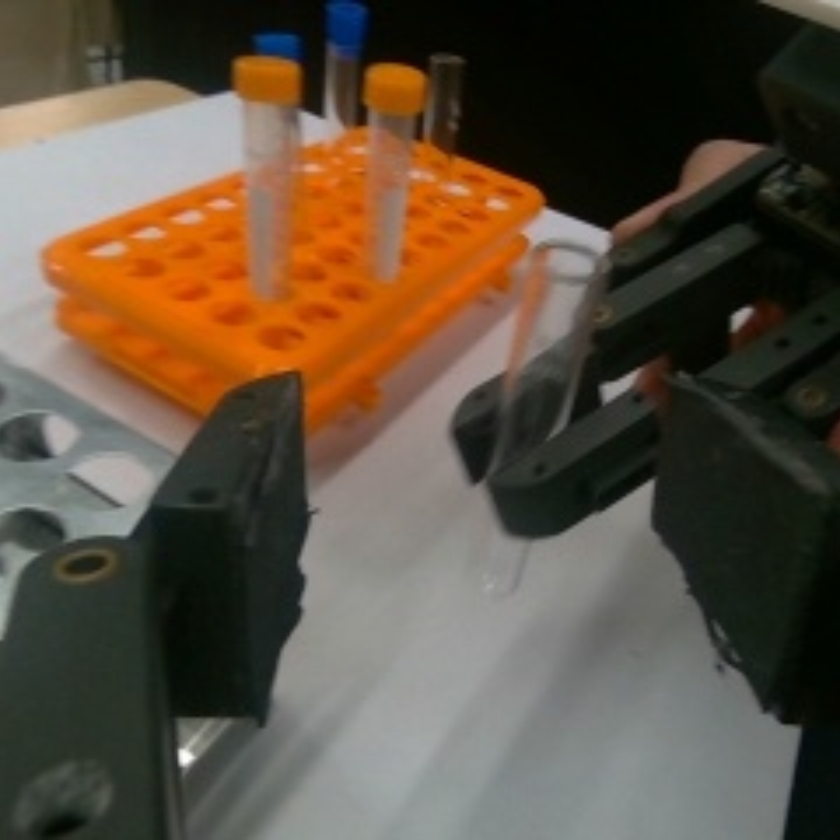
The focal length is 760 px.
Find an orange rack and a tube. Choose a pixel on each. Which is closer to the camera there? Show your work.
Orange rack: pixel (162, 306), depth ≈ 27.3 cm
Tube: pixel (264, 75), depth ≈ 24.3 cm
Comparison: 24.3 < 27.3
Answer: tube
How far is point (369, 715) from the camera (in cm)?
21.9
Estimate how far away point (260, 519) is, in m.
0.080
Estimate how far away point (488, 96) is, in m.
1.132
